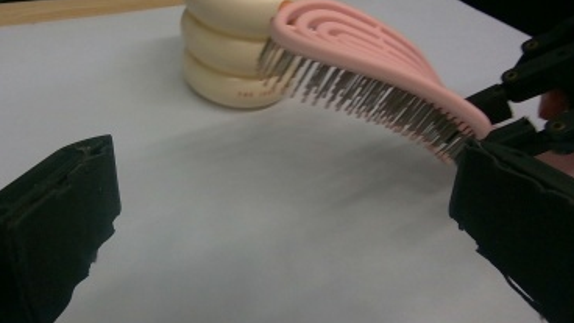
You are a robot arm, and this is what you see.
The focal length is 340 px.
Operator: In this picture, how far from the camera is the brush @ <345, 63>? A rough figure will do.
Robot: 13 cm
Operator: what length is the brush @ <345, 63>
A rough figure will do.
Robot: 11 cm
